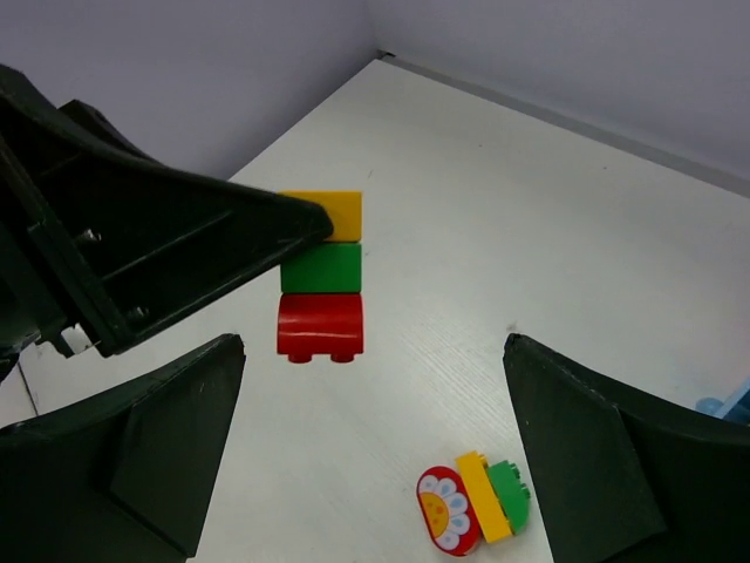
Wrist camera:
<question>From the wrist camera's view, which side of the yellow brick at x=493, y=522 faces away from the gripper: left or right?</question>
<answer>right</answer>
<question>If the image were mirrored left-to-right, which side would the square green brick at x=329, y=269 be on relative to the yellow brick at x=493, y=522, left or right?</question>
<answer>right</answer>
